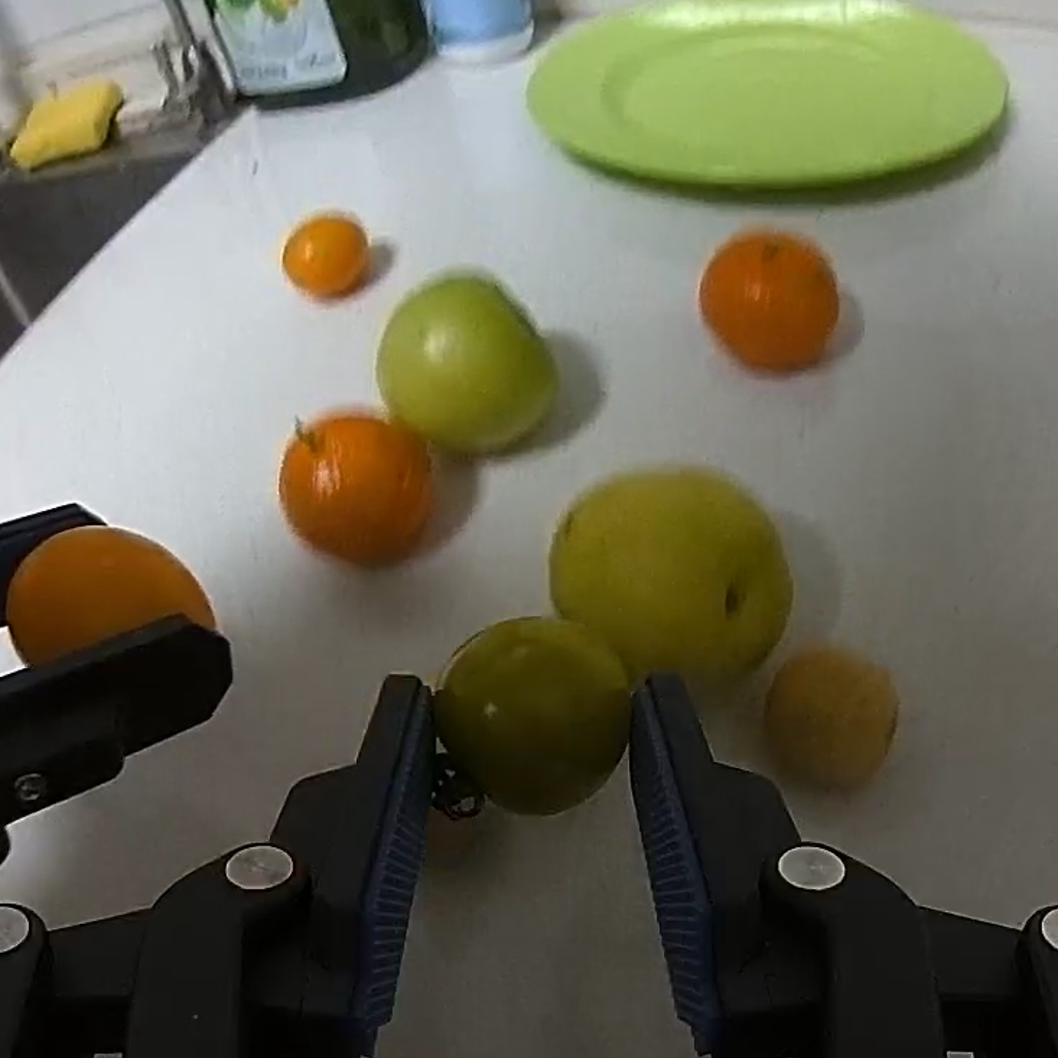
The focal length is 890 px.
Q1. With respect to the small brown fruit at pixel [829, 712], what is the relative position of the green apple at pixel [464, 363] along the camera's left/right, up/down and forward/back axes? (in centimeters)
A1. left 7.5 centimetres; up 7.4 centimetres; forward 7.0 centimetres

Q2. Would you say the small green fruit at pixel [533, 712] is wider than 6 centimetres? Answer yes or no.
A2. no

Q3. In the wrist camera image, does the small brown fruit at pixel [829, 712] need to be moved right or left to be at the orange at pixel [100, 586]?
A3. left

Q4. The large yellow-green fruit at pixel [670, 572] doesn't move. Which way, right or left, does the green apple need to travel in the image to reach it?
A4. right

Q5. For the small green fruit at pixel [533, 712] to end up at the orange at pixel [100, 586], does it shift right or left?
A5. left

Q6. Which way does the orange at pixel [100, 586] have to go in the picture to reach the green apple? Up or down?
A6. up

